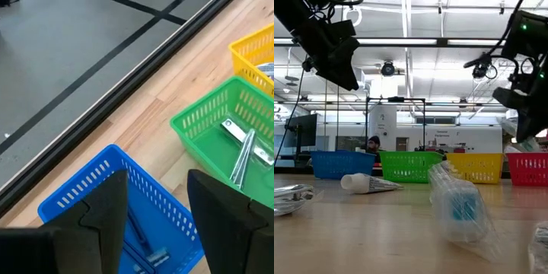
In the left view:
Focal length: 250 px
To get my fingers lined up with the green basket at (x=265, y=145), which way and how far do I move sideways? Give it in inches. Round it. For the fingers to line up with the green basket at (x=265, y=145), the hand should shift 6 inches right.
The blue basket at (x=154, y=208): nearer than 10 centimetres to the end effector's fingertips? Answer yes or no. no
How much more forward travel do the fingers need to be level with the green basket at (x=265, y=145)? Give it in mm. Along the tool axis, the green basket at (x=265, y=145) sits beyond the tool tip by 195 millimetres.
